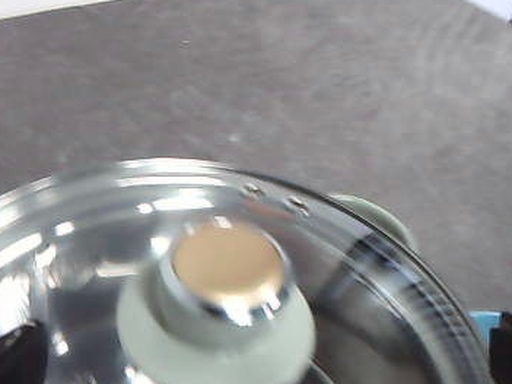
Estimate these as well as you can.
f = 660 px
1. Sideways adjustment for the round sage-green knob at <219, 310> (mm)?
17 millimeters to the left
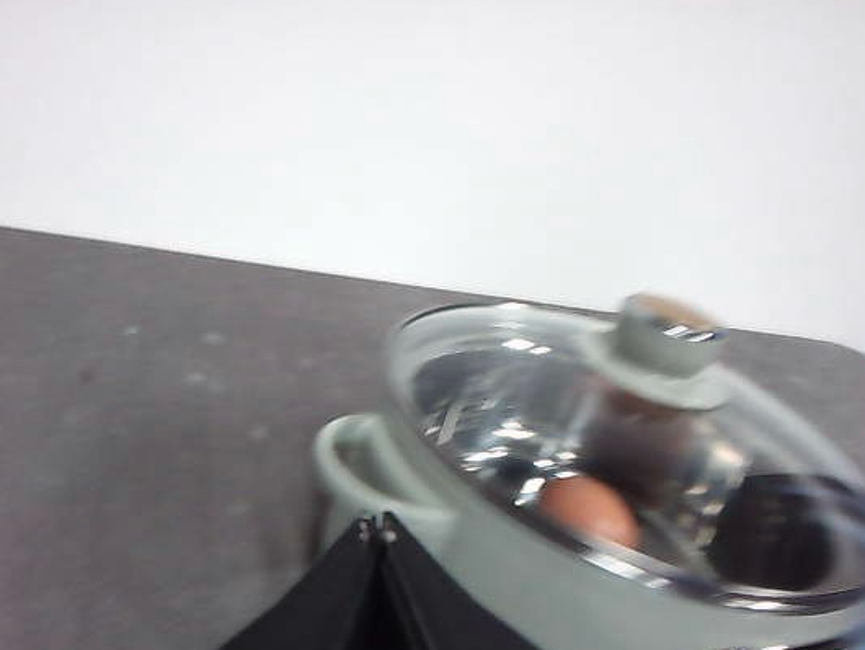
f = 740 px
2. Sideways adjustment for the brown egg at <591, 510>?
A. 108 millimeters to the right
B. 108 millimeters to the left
A
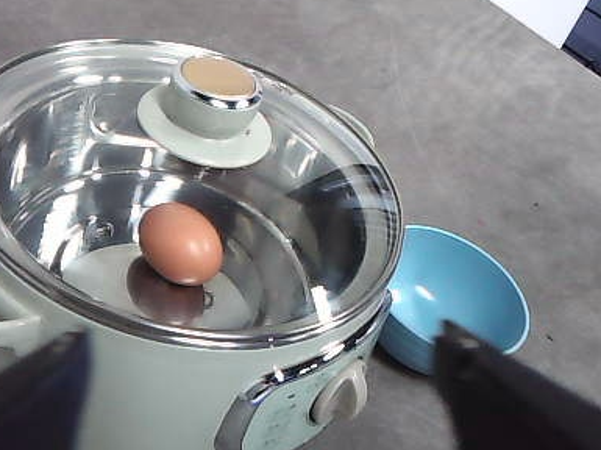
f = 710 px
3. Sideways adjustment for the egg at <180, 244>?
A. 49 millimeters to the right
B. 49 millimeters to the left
B
